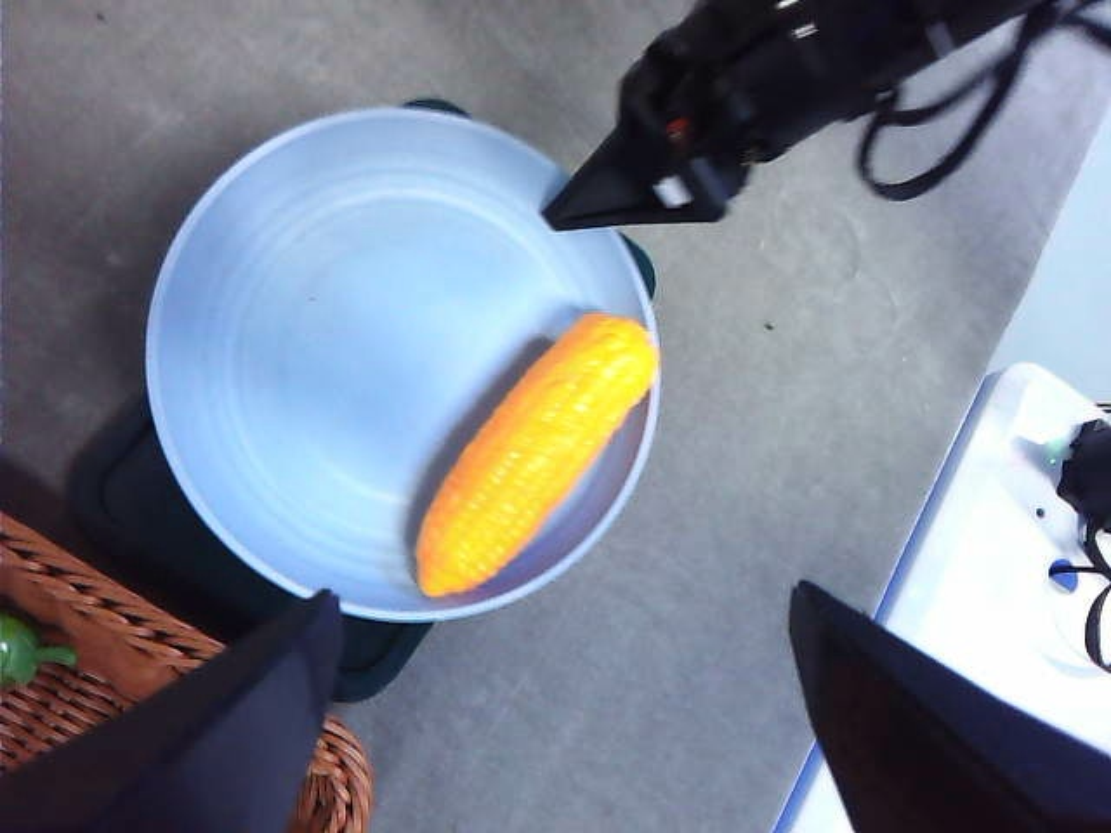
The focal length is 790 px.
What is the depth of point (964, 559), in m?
0.441
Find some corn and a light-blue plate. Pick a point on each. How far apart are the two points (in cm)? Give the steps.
Corn: at (535, 448), depth ≈ 34.0 cm
Light-blue plate: at (332, 332), depth ≈ 36.7 cm
Difference across the image ≈ 10.9 cm
Depth difference = 36.7 - 34.0 = 2.7 cm
Total distance = √(difference across the image² + depth difference²) = √(10.9² + 2.7²) = 11.2 cm
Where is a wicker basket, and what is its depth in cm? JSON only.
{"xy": [70, 696], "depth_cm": 31.8}
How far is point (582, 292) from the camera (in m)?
0.391
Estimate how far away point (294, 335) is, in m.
0.364
